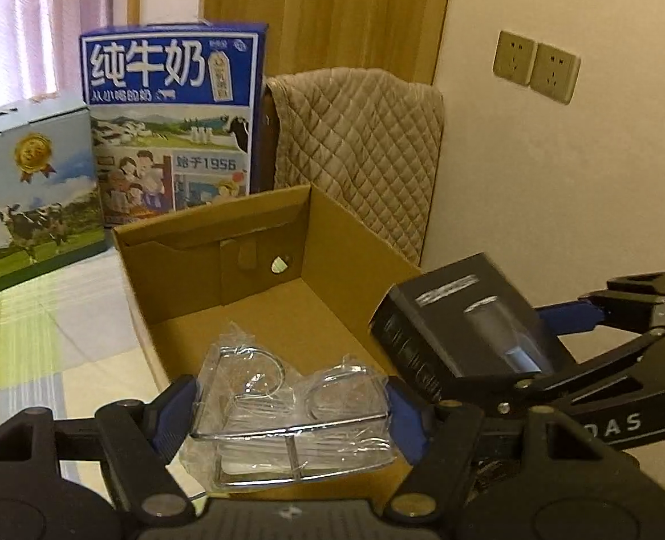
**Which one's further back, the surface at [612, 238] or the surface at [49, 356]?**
surface at [612, 238]

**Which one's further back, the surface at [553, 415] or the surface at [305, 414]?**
surface at [305, 414]

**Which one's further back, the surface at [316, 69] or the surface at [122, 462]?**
surface at [316, 69]

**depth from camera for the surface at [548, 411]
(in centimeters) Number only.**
9.0

